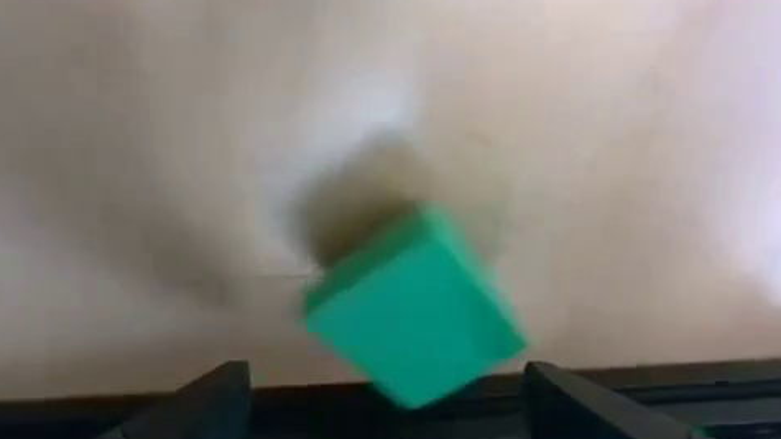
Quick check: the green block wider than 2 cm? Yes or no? yes
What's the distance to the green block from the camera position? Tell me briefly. I'd say 10.1 cm.
